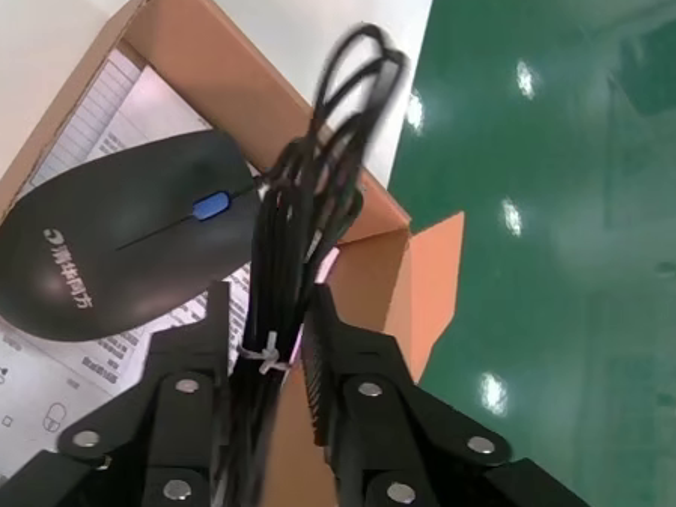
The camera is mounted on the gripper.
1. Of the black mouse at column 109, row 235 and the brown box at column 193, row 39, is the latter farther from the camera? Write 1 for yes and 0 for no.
1
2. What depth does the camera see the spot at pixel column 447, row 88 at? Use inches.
About 79.2 in.
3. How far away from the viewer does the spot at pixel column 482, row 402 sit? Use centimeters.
About 184.5 cm.
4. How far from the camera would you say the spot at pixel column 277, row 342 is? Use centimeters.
About 14.1 cm.
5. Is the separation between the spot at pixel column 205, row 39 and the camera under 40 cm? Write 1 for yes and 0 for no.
1
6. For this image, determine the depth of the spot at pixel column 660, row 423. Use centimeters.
About 262.3 cm.
